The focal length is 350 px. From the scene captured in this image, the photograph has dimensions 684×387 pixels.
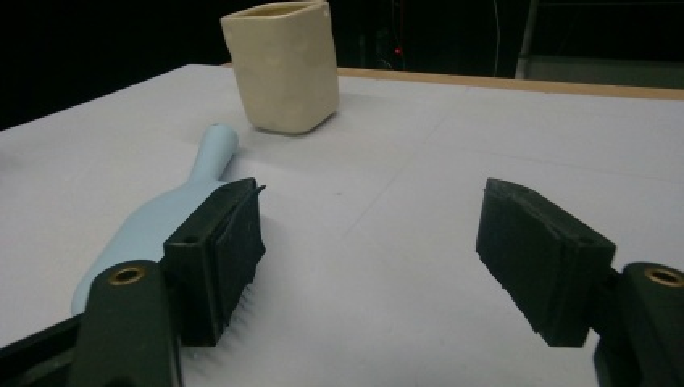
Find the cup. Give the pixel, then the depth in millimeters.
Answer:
(283, 68), 296 millimeters

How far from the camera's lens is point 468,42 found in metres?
1.51

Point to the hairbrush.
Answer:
(173, 213)

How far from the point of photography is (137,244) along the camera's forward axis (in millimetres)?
162

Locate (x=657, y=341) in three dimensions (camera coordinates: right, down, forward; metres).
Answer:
(0.046, 0.022, 0.051)

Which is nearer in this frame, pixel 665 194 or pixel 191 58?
pixel 665 194

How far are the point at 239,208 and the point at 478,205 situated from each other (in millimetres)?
179

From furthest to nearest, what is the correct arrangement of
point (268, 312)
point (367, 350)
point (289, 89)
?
point (289, 89) > point (268, 312) > point (367, 350)

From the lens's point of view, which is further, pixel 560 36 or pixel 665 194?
pixel 560 36

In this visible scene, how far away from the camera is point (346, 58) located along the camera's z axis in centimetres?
178.5

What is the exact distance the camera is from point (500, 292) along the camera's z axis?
0.557 feet

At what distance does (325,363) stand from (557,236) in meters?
0.11

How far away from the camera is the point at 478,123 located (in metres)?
0.32

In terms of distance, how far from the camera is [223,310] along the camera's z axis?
7.5 cm

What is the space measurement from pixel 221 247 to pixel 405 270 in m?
0.13

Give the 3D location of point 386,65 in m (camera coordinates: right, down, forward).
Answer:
(0.248, -0.706, 1.931)

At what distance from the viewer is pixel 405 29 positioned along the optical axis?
1761 mm

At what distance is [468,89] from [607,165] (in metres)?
0.18

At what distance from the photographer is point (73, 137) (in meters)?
0.40
